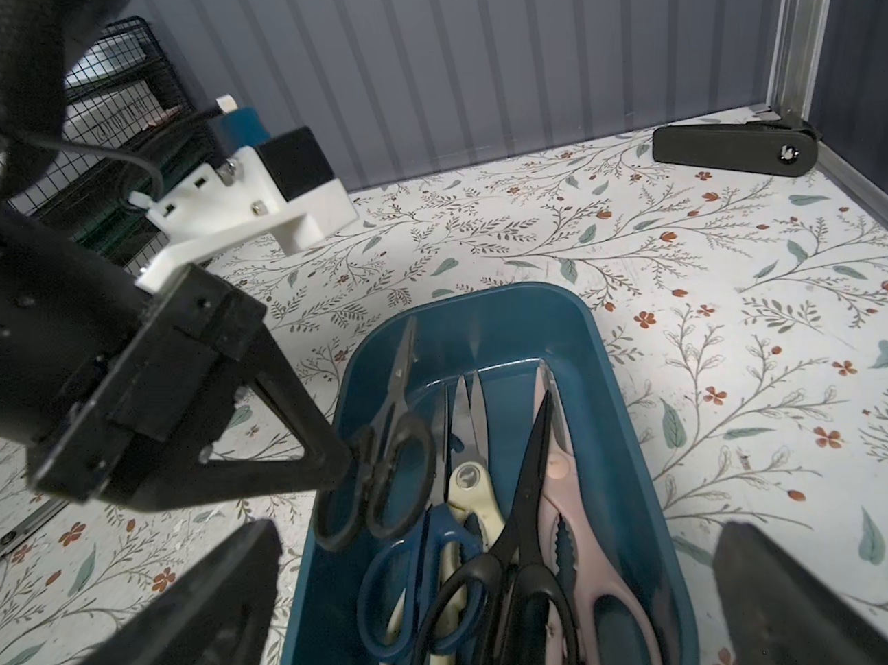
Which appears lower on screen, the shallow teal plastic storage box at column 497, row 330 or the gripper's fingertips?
The gripper's fingertips

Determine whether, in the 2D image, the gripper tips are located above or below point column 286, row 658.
Above

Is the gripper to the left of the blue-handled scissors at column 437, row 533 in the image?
Nope

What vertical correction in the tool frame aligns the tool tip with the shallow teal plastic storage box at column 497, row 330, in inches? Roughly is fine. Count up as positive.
-4

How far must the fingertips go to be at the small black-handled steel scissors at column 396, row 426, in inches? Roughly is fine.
5

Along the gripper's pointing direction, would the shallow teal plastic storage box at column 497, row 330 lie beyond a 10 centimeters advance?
Yep

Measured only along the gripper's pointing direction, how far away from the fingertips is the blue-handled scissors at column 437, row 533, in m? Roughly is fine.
0.11

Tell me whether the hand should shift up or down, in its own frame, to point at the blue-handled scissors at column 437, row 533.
down

